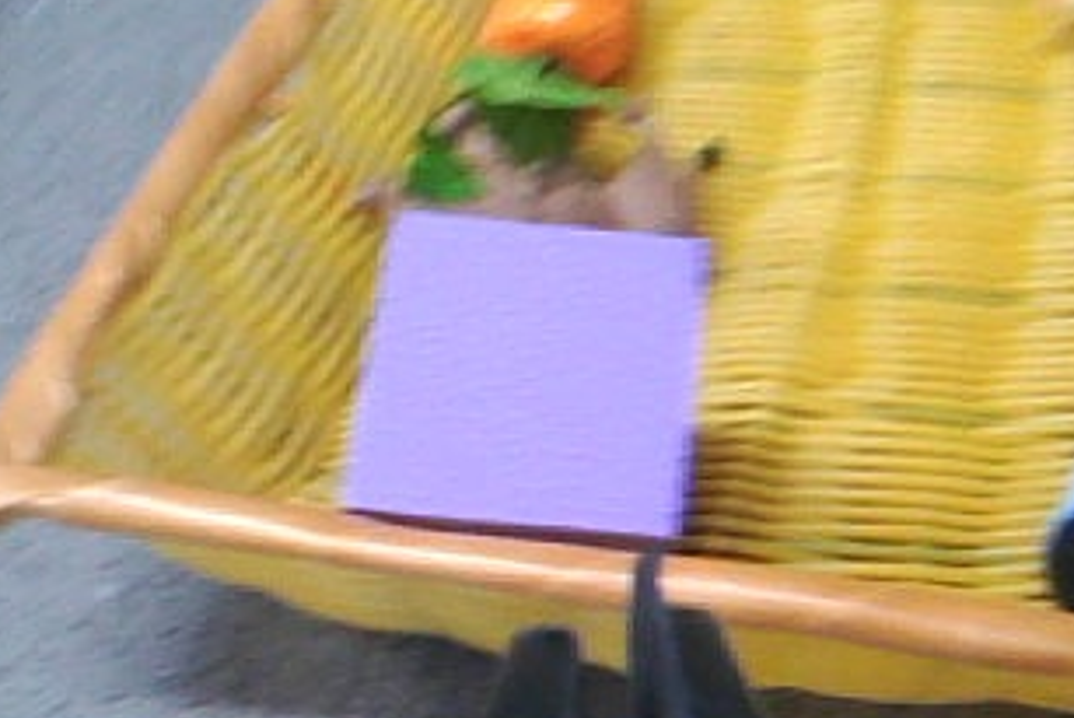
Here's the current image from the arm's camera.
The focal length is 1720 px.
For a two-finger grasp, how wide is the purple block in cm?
6.0 cm
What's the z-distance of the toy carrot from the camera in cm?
47.4 cm
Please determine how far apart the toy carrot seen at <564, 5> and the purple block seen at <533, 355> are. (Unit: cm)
18.2 cm
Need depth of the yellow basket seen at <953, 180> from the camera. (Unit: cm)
47.4 cm
